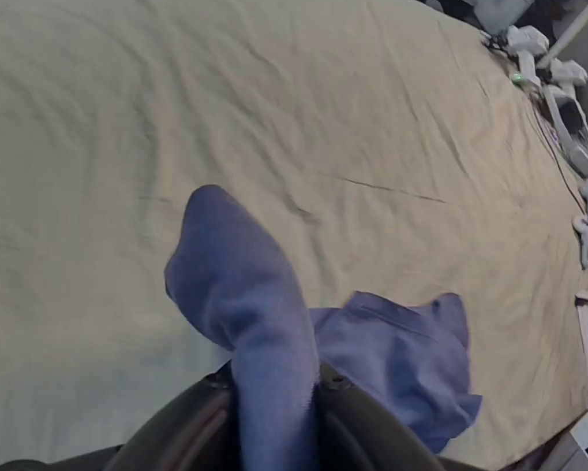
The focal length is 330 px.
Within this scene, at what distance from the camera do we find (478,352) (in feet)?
1.124

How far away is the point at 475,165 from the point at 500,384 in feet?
1.134

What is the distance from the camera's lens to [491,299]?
0.383 m

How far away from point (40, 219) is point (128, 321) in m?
0.136

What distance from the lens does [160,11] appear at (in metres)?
0.423

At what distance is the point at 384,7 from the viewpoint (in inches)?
26.87

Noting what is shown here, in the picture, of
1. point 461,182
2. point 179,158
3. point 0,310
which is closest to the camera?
point 0,310

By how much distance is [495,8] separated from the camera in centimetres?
214.5

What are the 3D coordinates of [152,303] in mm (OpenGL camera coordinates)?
(-121, -59, -260)

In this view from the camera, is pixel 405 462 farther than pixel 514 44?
No

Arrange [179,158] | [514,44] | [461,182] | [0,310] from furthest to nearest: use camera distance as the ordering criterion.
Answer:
[514,44] > [461,182] > [179,158] > [0,310]

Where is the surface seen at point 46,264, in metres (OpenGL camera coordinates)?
(-0.223, -0.028, -0.240)

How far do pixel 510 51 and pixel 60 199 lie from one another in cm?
120.1

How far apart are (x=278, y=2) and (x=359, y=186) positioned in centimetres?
43.5

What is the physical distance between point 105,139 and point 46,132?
0.253 feet

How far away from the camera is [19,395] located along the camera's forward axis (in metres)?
0.188

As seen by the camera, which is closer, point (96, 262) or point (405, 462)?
point (405, 462)

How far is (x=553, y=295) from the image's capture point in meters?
0.437

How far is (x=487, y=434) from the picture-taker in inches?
11.88

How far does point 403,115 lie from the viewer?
479 millimetres

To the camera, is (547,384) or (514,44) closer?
(547,384)

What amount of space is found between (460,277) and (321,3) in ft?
1.965

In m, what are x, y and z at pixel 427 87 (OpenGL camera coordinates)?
(0.257, 0.279, -0.549)
